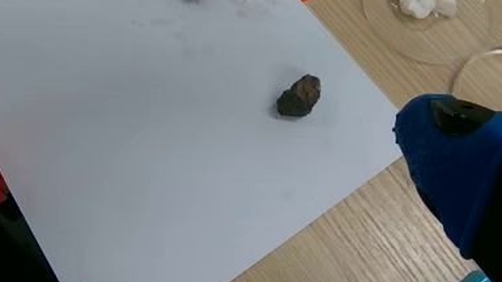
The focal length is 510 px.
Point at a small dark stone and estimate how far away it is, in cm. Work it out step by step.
Pixel: (300, 98)
Edge pixels: (283, 115), (318, 80)
Apparent size = sqrt((318 - 283)^2 + (115 - 80)^2) = 49 px
Real size: about 2.9 cm
Distance from the camera = focal length * real size / apparent size = 510 * 2.9 / 49 = 30.2 cm
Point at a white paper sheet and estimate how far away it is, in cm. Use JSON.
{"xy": [157, 174], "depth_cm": 28.3}
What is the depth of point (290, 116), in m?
0.305
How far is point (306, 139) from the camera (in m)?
0.300
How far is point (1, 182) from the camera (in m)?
0.278
